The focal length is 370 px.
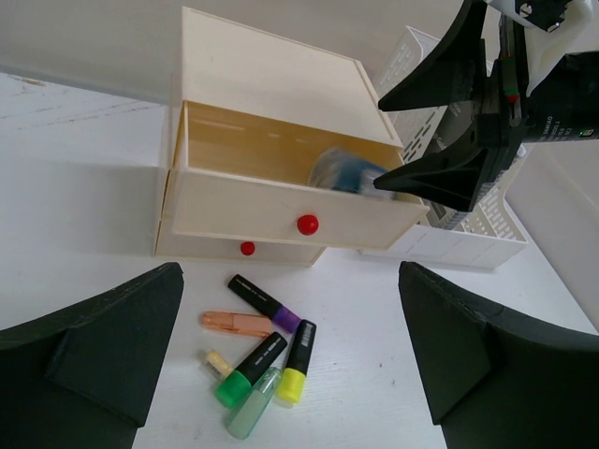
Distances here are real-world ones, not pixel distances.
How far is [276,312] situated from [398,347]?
19.3 centimetres

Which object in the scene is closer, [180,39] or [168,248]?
[180,39]

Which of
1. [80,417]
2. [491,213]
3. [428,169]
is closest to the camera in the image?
[80,417]

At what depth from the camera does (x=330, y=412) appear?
1.411 feet

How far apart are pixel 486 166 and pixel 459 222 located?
0.39 meters

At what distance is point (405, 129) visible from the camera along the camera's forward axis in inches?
26.61

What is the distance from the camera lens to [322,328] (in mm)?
497

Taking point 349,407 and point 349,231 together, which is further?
point 349,407

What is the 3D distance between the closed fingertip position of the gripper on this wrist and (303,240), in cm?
19.9

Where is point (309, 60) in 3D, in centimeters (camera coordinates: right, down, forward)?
(0.8, -19.8, 42.7)

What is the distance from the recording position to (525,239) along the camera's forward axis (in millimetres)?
681

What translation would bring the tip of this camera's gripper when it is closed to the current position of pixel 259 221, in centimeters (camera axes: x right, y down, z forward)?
(-3.0, -2.4, 16.4)

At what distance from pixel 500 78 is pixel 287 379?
36.0 centimetres

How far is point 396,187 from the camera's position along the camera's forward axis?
298 millimetres

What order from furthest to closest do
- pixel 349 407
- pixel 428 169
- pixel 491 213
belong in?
pixel 491 213 → pixel 349 407 → pixel 428 169

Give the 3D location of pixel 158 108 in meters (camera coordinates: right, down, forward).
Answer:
(-0.252, -0.213, 0.638)

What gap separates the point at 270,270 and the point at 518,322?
45.1cm

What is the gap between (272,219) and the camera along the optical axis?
0.31 meters

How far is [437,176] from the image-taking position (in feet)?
0.89

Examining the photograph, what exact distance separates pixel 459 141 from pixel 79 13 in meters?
0.59

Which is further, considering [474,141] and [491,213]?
[491,213]

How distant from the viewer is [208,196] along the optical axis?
0.28 meters

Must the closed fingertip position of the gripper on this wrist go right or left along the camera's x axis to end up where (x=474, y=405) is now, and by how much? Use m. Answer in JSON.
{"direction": "right", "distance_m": 0.046}

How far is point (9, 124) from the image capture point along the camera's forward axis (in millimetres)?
499

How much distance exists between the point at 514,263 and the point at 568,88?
2.143ft

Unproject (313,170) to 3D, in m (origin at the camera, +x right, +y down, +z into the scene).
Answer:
(0.011, -0.058, 0.361)

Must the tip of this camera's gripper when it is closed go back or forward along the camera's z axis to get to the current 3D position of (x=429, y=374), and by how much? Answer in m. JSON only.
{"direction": "back", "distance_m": 0.033}
